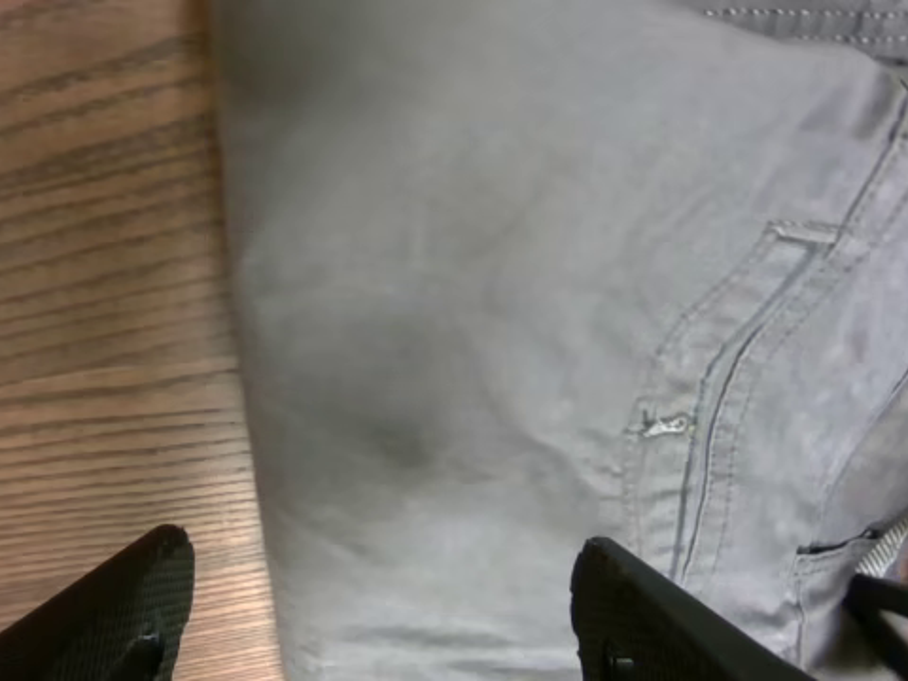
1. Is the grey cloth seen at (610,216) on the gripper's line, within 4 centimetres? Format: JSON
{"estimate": false}
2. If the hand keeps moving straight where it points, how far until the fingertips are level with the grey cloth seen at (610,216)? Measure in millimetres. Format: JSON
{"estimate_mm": 111}
